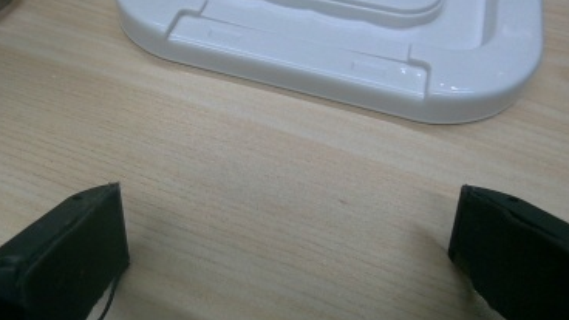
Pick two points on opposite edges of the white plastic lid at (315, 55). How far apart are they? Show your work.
Physical size ~ 13.6 cm
Endpoints: (161, 55), (540, 55)
Apparent size = 540 - 161 = 379 px
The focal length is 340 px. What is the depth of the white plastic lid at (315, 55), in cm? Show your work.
Depth = focal length * physical size / apparent size = 340 * 13.6 / 379 = 12.2 cm
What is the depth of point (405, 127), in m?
0.116
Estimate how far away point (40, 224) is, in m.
0.063
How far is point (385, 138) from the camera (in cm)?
11.4
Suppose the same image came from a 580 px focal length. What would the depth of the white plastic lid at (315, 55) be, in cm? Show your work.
Depth = focal length * physical size / apparent size = 580 * 13.6 / 379 = 20.8 cm
